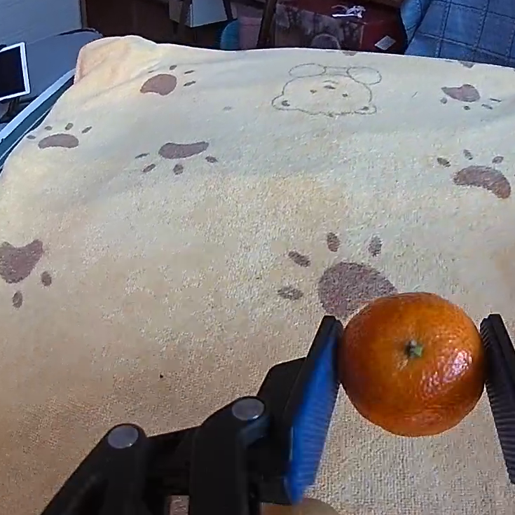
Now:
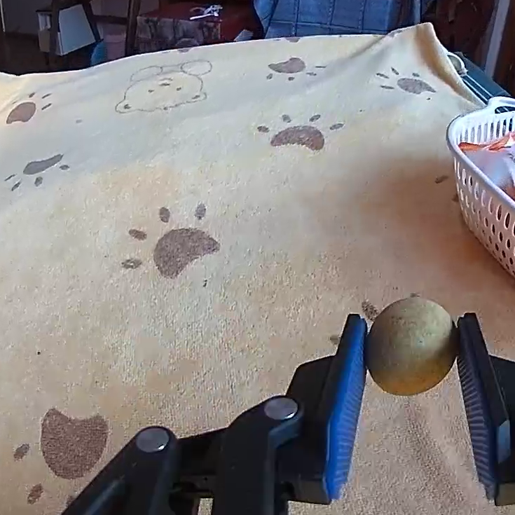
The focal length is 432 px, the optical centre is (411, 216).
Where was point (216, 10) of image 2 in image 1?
[360, 12]
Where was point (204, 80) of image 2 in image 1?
[373, 92]
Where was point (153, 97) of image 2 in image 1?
[316, 98]
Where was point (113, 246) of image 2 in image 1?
[268, 268]
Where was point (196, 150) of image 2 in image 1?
[370, 173]
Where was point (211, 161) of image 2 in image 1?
[388, 189]
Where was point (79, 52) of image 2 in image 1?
[209, 27]
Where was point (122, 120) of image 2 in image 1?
[280, 118]
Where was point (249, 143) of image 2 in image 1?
[429, 176]
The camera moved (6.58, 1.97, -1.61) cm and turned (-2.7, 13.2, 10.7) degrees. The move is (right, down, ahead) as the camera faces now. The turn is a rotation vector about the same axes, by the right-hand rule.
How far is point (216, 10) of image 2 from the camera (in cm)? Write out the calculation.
Same point in image 1: (360, 12)
Lens distortion: too large to triangulate
Estimated depth ≈ 145.3 cm
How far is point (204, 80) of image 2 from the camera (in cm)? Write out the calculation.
Same point in image 1: (373, 92)
Lens distortion: too large to triangulate
Estimated depth ≈ 41.3 cm
